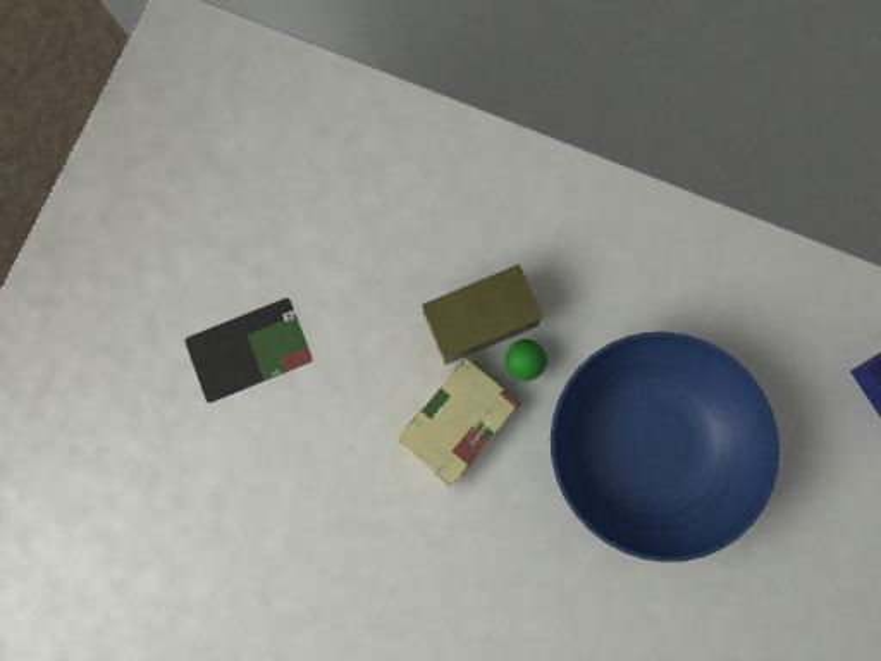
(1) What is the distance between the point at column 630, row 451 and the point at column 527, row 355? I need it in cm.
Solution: 11 cm
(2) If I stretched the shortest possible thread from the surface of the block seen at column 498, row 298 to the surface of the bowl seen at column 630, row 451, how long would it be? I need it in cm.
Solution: 4 cm
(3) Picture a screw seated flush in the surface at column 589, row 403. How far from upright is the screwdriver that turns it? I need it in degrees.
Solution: 44 deg
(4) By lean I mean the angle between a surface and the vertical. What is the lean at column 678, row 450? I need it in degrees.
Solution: 90 deg
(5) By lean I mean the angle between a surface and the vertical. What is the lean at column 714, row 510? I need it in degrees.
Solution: 39 deg
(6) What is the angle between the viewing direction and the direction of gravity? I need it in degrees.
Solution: 9 deg
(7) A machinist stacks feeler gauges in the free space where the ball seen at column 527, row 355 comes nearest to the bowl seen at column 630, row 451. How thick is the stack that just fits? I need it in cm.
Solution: 3 cm
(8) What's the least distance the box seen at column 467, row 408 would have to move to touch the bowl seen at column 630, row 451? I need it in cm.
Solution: 3 cm
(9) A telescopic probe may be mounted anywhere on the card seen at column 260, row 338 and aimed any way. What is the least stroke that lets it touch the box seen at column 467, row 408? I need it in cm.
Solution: 9 cm
